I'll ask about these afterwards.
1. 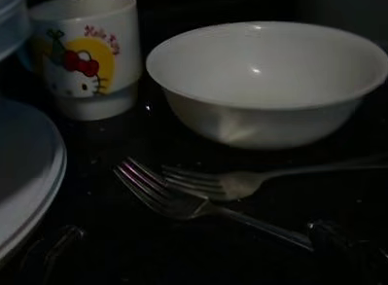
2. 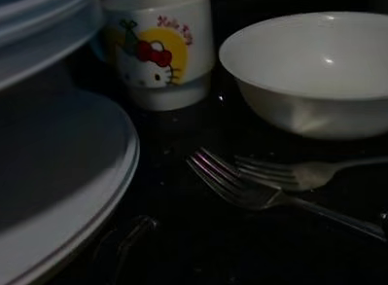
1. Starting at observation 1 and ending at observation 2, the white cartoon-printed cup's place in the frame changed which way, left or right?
Right.
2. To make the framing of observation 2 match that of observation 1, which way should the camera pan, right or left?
Right.
